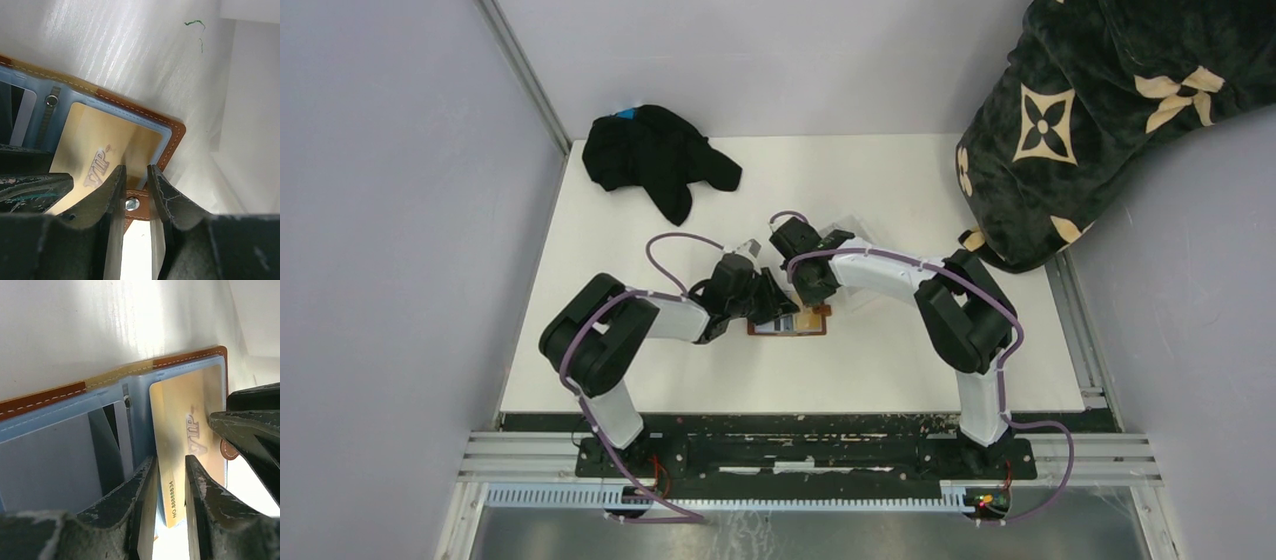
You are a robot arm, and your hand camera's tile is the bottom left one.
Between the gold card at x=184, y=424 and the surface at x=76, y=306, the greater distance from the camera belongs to the gold card at x=184, y=424.
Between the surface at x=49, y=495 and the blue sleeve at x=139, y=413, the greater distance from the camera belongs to the blue sleeve at x=139, y=413.
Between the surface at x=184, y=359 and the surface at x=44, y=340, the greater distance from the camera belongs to the surface at x=184, y=359.
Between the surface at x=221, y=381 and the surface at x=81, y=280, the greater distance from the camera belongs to the surface at x=221, y=381.
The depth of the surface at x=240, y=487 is 224 mm.
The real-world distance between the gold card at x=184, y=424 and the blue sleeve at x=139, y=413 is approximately 30 mm.
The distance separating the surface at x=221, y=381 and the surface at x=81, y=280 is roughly 91 mm.
